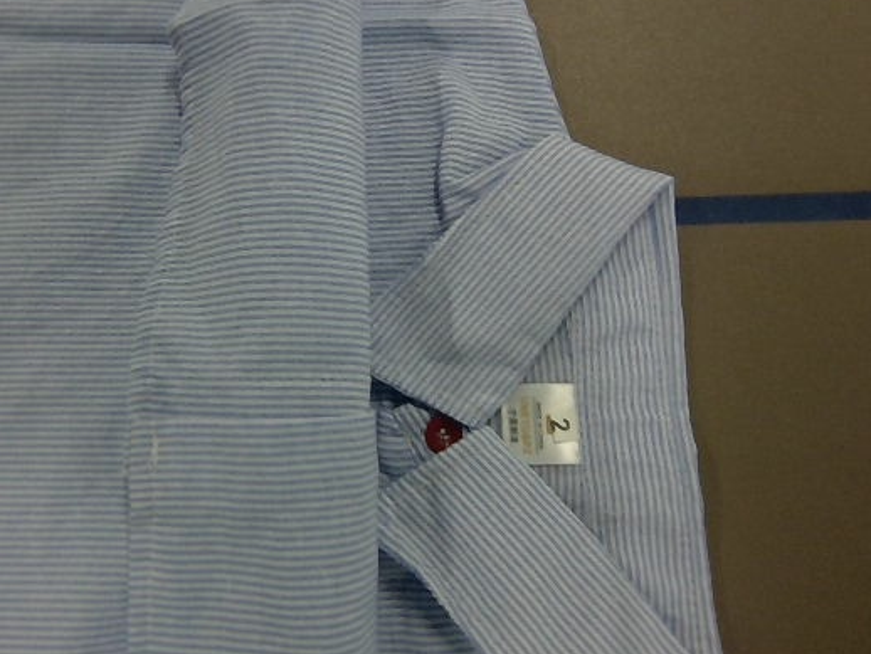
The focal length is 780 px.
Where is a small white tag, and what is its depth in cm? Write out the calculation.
Pixel: (538, 417)
Opposite edges: (540, 384), (540, 463)
Apparent size = 463 - 384 = 79 px
Physical size ~ 2.5 cm
Depth = focal length * physical size / apparent size = 780 * 2.5 / 79 = 24.7 cm
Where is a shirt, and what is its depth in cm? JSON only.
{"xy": [217, 192], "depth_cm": 24.9}
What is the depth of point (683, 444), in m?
0.24
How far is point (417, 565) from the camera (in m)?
0.23
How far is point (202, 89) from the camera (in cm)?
26.1
